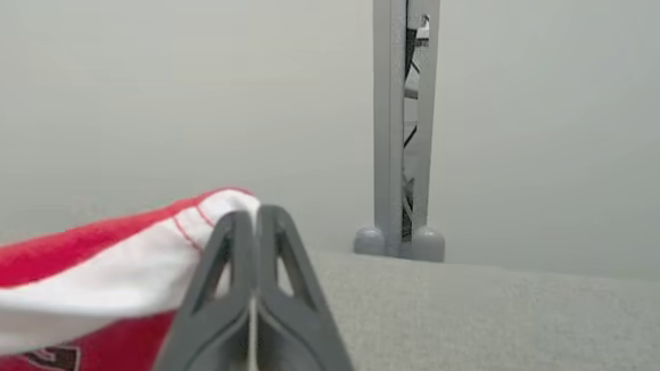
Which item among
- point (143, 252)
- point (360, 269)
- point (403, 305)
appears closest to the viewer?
point (143, 252)

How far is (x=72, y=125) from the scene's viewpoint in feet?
2.40

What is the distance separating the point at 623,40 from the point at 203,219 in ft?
1.95

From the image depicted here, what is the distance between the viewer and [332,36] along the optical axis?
0.64m

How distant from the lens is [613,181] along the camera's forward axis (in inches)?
25.77

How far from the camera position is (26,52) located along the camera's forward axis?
2.286 feet

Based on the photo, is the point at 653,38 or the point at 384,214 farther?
the point at 384,214

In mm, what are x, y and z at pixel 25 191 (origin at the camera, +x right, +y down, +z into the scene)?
(-454, 10, 789)

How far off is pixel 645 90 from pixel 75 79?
657 mm

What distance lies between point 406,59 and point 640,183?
0.920 feet

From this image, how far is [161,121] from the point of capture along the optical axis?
70.8 centimetres

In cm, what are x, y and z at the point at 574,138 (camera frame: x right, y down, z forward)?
(25.7, -5.1, 64.4)

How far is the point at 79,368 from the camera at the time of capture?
0.13 metres

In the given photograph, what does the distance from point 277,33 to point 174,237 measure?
1.842 ft

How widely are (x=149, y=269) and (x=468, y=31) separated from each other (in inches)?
22.31

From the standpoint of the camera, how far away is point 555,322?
1.199 feet

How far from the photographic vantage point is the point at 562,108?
63.3cm

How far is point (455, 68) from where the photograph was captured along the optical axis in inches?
25.14

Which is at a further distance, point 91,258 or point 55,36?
point 55,36

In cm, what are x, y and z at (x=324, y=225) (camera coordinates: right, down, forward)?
(-0.8, 5.1, 73.3)

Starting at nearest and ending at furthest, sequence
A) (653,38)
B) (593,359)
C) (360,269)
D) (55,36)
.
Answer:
1. (593,359)
2. (360,269)
3. (653,38)
4. (55,36)

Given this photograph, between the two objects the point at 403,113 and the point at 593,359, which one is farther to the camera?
the point at 403,113

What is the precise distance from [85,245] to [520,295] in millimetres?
331
